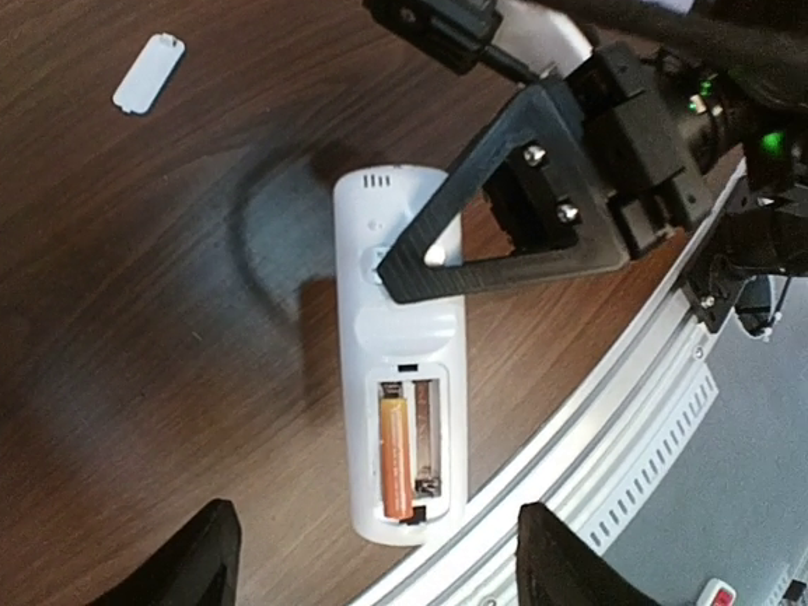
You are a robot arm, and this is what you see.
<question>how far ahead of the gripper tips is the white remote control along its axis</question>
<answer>approx. 7.0cm</answer>
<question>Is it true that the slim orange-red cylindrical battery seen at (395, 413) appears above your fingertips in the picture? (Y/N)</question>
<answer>Y</answer>
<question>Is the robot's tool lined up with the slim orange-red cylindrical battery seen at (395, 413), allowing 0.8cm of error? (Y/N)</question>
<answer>N</answer>
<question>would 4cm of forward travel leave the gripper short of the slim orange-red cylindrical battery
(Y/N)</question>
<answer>Y</answer>
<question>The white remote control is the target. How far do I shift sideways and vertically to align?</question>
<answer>right by 0.8cm, up by 0.2cm</answer>
